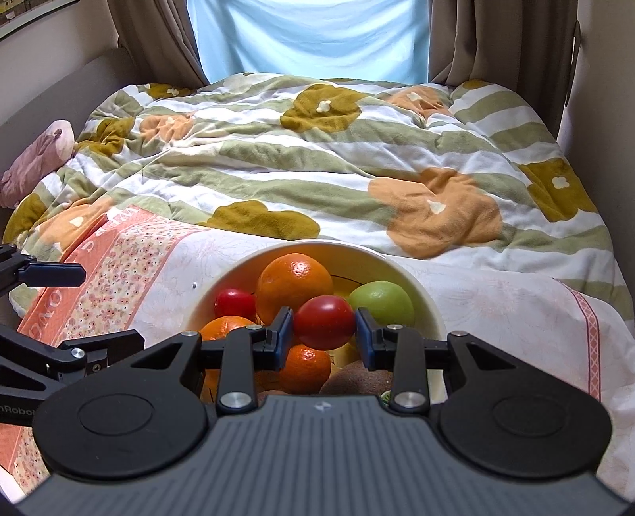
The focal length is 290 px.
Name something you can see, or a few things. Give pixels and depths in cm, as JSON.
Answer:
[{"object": "red tomato", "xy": [324, 322], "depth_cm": 13.1}]

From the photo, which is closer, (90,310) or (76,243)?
(90,310)

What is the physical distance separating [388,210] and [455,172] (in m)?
0.216

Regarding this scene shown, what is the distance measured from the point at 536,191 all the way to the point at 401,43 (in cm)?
92.0

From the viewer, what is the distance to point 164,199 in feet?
2.331

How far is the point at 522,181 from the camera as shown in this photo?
0.554 meters

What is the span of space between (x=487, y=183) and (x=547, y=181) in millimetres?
208

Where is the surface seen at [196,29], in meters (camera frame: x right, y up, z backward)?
(-0.644, 1.109, -1.131)

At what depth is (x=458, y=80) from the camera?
2.944 ft

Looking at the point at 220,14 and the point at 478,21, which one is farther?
the point at 220,14

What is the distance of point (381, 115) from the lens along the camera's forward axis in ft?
2.322

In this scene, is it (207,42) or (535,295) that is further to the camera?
(207,42)

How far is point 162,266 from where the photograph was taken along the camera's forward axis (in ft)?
0.971

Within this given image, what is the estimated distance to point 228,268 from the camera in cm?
24.1

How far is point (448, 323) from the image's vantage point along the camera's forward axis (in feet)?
0.742

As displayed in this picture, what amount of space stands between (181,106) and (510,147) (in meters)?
1.187

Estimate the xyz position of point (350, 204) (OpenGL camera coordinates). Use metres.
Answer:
(0.057, 0.077, -0.569)

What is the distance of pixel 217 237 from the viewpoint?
33.3cm
